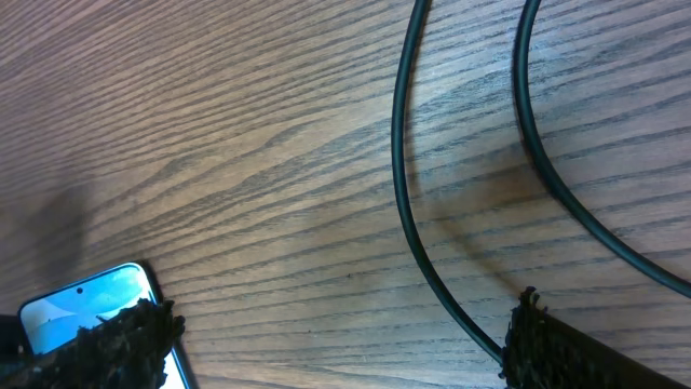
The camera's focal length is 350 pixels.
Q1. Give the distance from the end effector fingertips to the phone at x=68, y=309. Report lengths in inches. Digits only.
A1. 7.8

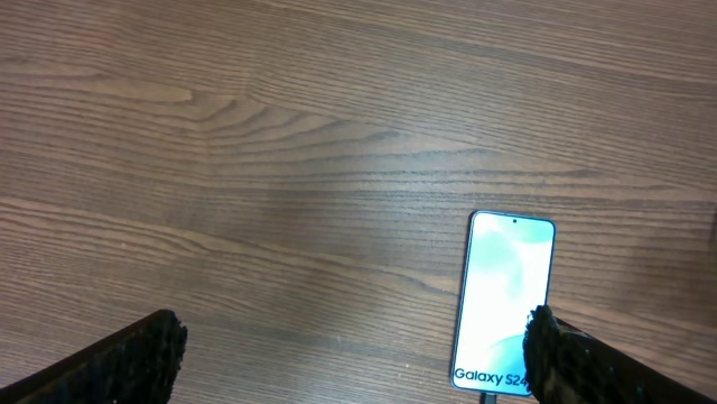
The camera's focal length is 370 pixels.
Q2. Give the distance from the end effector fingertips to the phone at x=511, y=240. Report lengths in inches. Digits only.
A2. 10.3

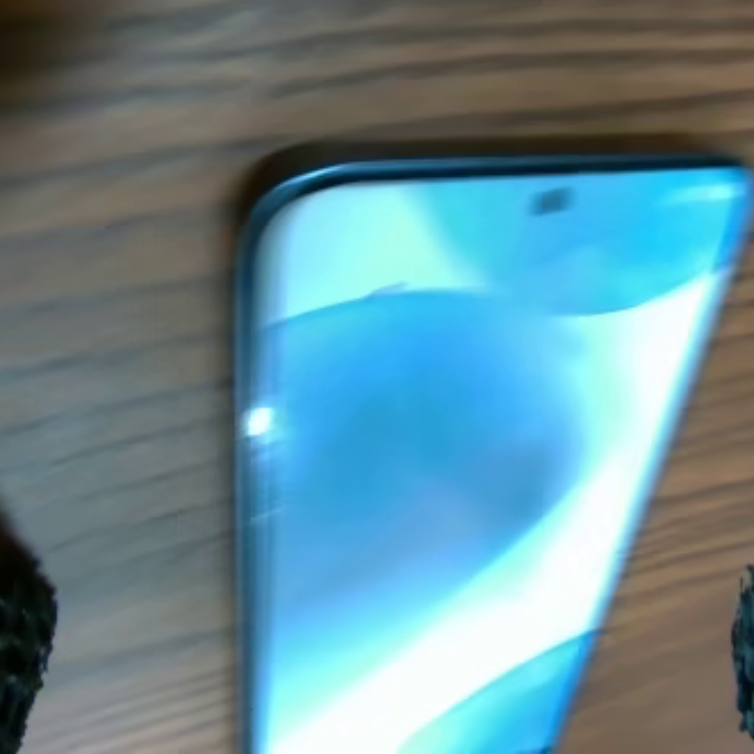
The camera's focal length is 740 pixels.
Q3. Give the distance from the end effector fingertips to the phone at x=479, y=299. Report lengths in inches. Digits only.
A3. 1.6

